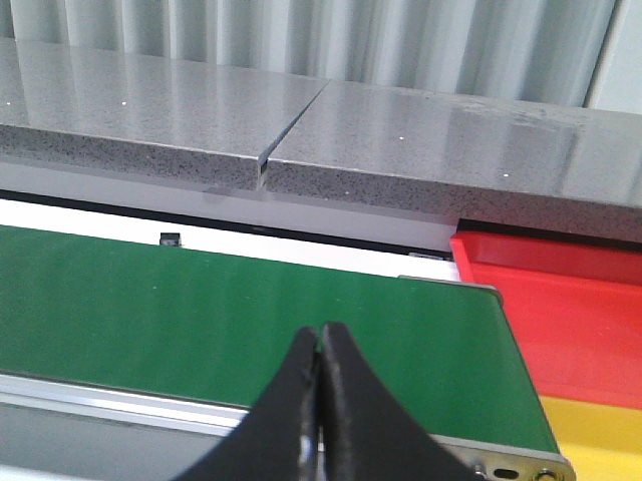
[request] Figure out whether the spot at <349, 440> or the spot at <332, 168> is nearer the camera. Return JSON.
[reply] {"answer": "spot at <349, 440>"}
[request] the depth at the spot at <435, 246>? Use mm. Roughly is fine. Return JSON.
[reply] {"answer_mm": 561}
[request] I want the depth gap: how far behind the spot at <208, 175> is the spot at <594, 97>? Use mm. Roughly is fine. Return JSON.
[reply] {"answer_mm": 423}
[request] At what distance from the camera does the spot at <579, 324> appear? Use mm. Roughly is fine. Return JSON.
[reply] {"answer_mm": 462}
[request] Find the distance between the spot at <321, 172> and the camera. Use mm. Roughly is fine. Return JSON.
[reply] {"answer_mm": 526}
